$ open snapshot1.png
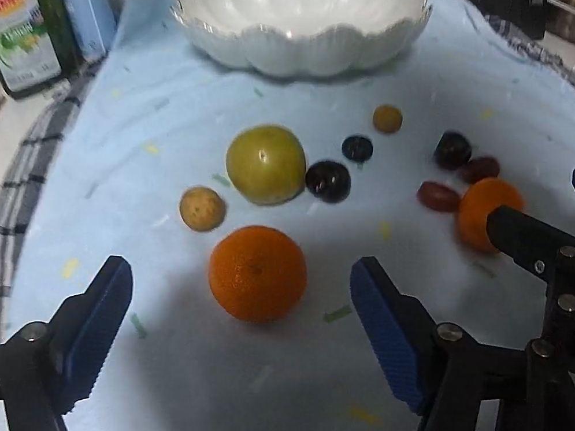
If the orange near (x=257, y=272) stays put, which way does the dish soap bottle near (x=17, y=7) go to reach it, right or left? right
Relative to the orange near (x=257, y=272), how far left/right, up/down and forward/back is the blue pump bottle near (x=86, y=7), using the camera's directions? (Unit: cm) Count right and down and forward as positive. -19.9, -24.5, 23.0
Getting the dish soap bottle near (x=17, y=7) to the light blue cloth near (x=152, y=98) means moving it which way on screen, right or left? right
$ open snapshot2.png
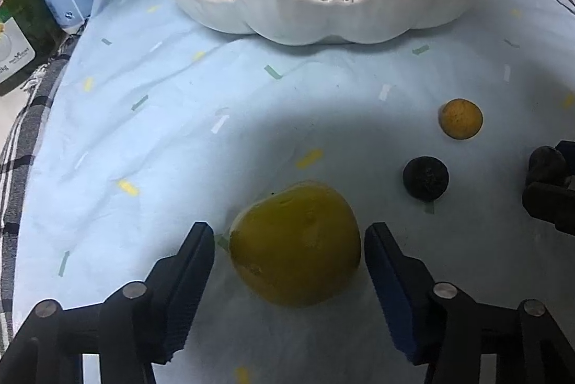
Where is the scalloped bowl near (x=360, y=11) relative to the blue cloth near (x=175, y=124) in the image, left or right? right
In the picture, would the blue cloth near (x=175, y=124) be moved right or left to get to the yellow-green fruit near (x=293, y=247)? right
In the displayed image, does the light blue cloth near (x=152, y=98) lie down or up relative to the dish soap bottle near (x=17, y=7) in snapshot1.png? down
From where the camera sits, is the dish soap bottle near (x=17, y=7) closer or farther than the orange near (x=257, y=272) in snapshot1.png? farther
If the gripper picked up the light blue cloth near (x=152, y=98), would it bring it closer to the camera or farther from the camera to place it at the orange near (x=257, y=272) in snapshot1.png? closer
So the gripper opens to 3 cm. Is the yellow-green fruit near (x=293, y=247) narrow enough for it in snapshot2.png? No
